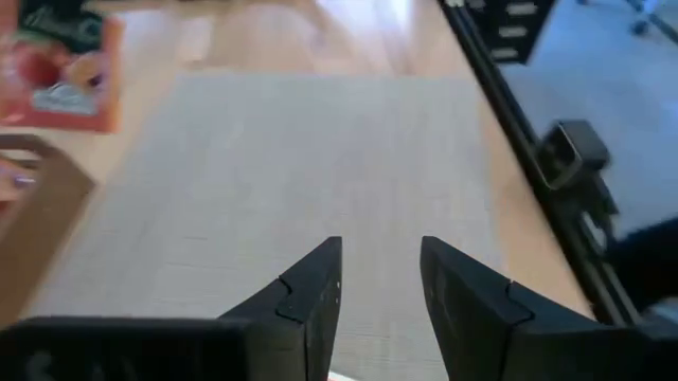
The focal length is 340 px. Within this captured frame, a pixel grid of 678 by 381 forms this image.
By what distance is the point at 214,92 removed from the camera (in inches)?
15.71

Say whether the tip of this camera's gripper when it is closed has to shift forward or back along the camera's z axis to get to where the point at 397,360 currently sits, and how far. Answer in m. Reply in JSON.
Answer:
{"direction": "forward", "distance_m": 0.122}

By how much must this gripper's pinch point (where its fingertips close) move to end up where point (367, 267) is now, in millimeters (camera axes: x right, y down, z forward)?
(10, 38, 161)

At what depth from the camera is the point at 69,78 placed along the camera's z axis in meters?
0.195

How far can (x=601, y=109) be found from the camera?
1628 millimetres

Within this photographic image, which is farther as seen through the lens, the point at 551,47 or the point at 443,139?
the point at 551,47

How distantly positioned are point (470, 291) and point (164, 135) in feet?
1.210

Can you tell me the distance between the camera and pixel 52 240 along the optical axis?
280mm

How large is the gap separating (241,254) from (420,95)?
0.258 m

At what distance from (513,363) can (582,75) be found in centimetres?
221.3

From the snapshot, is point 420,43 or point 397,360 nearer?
point 397,360

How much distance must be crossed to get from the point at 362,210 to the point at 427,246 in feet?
0.664

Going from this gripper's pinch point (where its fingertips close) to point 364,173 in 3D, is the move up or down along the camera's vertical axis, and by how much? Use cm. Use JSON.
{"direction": "up", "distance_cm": 4.0}

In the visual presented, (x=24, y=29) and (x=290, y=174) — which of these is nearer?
(x=24, y=29)

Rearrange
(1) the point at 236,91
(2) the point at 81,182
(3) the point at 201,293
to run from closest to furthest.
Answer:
(3) the point at 201,293 → (2) the point at 81,182 → (1) the point at 236,91

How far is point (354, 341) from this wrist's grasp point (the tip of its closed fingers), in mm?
154

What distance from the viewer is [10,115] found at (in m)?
0.184

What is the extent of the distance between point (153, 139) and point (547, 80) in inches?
76.83

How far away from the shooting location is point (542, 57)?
73.41 inches

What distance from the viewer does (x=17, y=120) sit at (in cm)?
18.6

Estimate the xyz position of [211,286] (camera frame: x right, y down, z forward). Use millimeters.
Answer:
(-101, 71, 264)

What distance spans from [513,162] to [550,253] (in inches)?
3.76

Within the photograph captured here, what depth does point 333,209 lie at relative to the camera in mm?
302

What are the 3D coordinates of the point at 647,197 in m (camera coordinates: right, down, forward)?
(1.202, 0.010, 1.334)

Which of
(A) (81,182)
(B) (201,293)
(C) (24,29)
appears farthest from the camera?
(A) (81,182)

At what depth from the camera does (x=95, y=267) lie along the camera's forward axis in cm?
27.6

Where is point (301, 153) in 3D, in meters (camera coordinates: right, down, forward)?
(-0.040, -0.040, 0.340)
